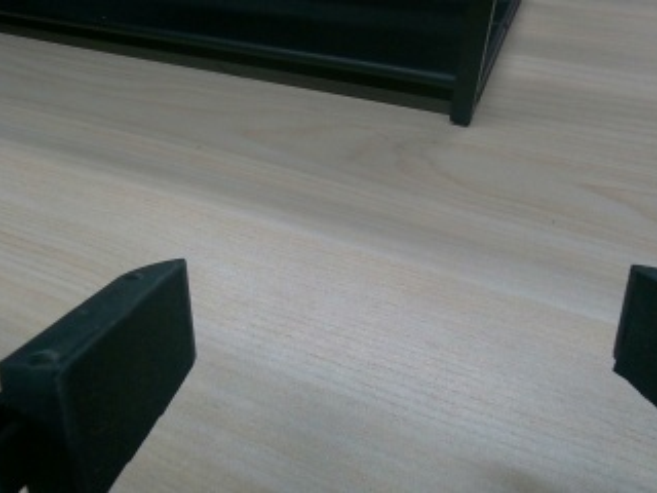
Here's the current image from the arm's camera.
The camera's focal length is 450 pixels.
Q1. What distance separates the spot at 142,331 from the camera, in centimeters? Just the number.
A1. 7.5

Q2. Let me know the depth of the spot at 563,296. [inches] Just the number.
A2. 8.1

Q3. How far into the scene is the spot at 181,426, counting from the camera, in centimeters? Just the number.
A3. 17.5

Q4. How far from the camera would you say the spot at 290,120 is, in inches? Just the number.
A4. 12.8

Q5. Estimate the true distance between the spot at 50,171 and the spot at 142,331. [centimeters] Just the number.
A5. 27.3

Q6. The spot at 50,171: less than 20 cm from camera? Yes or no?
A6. No

